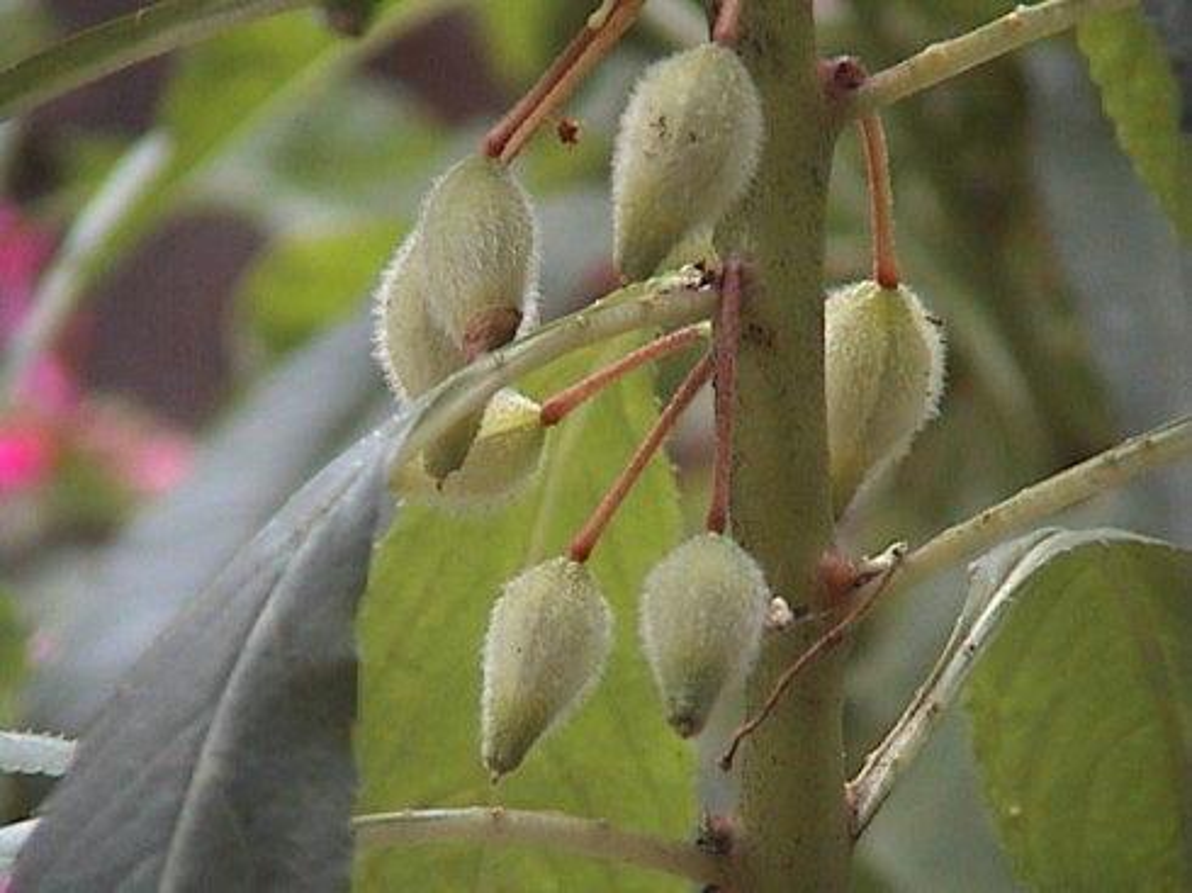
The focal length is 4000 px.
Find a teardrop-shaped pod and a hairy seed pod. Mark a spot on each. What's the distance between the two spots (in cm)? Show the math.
Teardrop-shaped pod: at (876, 380), depth: about 29.9 cm
Hairy seed pod: at (419, 349), depth: about 29.3 cm
Difference in the image plane: about 3.4 cm
Depth difference = 29.9 - 29.3 = 0.6 cm
Straight-line distance = sqrt(difference in the image plane^2 + depth difference^2) = sqrt(3.4^2 + 0.6^2) = 3.5 cm
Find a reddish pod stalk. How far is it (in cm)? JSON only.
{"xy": [726, 390], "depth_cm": 28.3}
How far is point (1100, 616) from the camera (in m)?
0.320
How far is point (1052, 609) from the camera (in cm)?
32.1
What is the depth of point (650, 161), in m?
0.280
